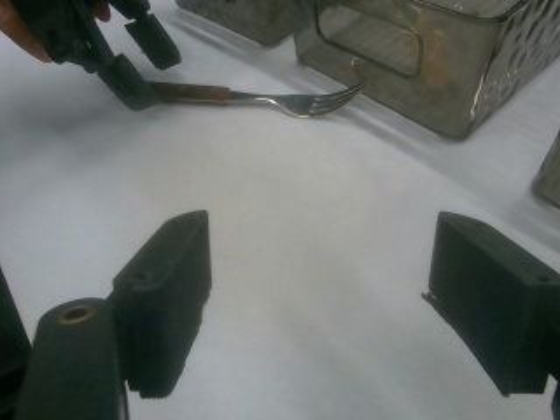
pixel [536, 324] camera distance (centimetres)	6.8
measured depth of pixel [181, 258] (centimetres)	7.8
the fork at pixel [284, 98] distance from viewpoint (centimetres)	27.4
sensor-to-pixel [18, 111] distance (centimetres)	32.2
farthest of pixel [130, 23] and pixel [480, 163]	pixel [130, 23]
